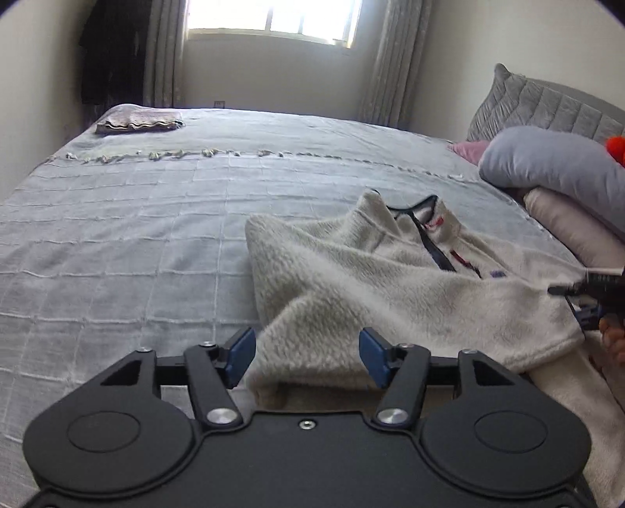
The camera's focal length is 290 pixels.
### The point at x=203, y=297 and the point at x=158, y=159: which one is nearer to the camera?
The point at x=203, y=297.

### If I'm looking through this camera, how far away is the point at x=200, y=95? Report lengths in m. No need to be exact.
1.85 m.

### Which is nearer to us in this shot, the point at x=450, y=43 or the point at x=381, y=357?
The point at x=381, y=357.

